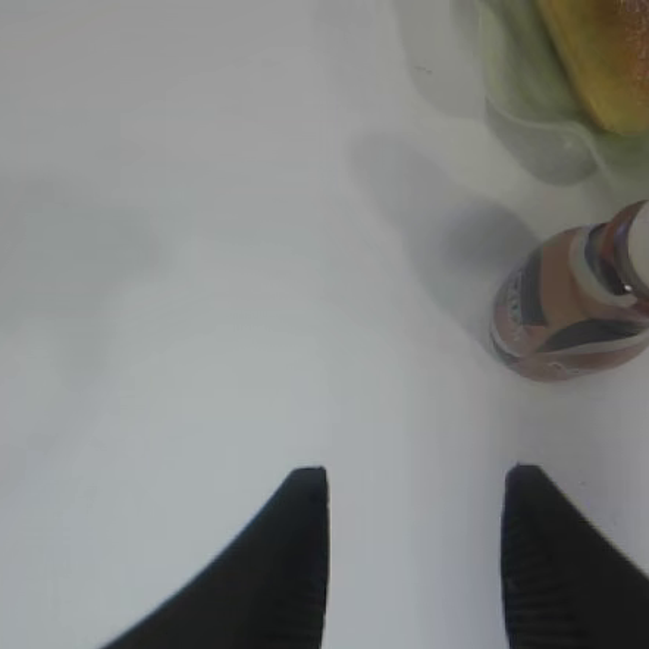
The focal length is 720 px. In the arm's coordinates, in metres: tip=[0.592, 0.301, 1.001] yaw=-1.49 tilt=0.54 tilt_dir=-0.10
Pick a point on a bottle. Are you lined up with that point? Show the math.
Bottle: pixel (583, 307)
Where the gripper would land: (359, 469)
Offset right in the picture: about 0.073 m
Offset up in the picture: about 0.060 m
Picture right, in the arm's axes = (cos(yaw), sin(yaw)) = (cos(-1.49), sin(-1.49)) = (0.081, -0.997)
Picture up, in the arm's axes = (-sin(yaw), cos(yaw)) = (0.997, 0.081)
Move = offset right * picture right + offset up * picture up = 0.073 * (0.081, -0.997) + 0.060 * (0.997, 0.081) = (0.066, -0.068) m
Goal = tip + move = (0.592, 0.301) + (0.066, -0.068) = (0.658, 0.233) m
Length of the move = sqrt(0.066^2 + (-0.068)^2) = 0.095 m
Lined up (within 0.02 m)? 0.095 >= 0.02, so no
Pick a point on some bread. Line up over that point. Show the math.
Bread: pixel (626, 50)
Where the gripper would land: (359, 469)
Offset right in the picture: about 0.113 m
Offset up in the picture: about 0.186 m
Picture right, in the arm's axes = (cos(yaw), sin(yaw)) = (cos(-1.49), sin(-1.49)) = (0.081, -0.997)
Picture up, in the arm's axes = (-sin(yaw), cos(yaw)) = (0.997, 0.081)
Move = offset right * picture right + offset up * picture up = 0.113 * (0.081, -0.997) + 0.186 * (0.997, 0.081) = (0.195, -0.098) m
Goal = tip + move = (0.592, 0.301) + (0.195, -0.098) = (0.787, 0.203) m
Length of the move = sqrt(0.195^2 + (-0.098)^2) = 0.218 m
Lined up to begin with (within 0.02 m)? 0.218 >= 0.02, so no
